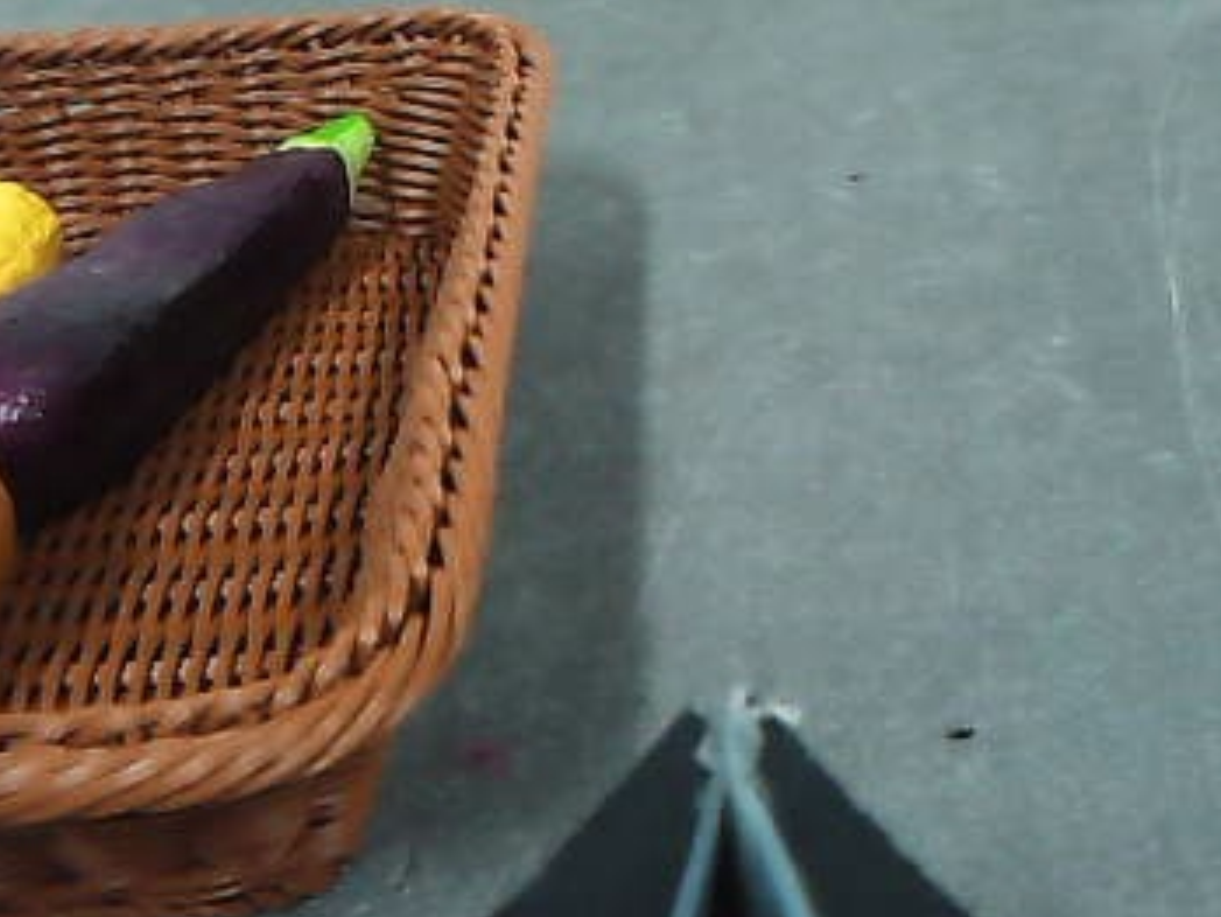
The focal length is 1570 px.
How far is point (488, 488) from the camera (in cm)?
26.7
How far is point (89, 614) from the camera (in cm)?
31.5
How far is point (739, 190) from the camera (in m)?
0.489
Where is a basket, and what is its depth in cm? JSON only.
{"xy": [152, 750], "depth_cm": 20.9}
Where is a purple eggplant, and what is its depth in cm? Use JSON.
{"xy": [68, 372], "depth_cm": 31.5}
